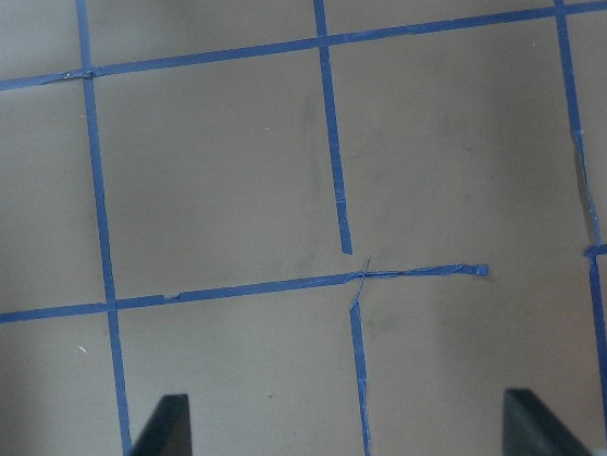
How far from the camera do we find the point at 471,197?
0.497 meters

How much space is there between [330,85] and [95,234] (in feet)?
0.923

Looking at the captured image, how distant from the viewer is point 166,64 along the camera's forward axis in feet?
1.669

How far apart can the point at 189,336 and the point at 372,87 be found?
0.309 meters

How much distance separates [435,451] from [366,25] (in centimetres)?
42.7

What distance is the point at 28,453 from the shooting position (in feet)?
1.710

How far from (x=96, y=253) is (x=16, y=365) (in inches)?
5.62

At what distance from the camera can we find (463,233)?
0.498 meters

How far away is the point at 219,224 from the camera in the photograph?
0.509 metres

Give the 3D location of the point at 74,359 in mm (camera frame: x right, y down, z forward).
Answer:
(-234, 134, 518)

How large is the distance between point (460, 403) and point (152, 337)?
0.314 m

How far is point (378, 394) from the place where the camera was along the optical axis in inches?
19.82

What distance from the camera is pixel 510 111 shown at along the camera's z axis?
1.620 ft

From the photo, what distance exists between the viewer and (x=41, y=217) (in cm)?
51.7

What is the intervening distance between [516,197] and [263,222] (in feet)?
0.820

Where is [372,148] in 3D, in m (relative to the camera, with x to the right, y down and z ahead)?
(0.069, -0.079, 0.501)

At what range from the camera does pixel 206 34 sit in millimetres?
506

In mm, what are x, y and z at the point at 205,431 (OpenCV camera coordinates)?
(-99, 205, 512)
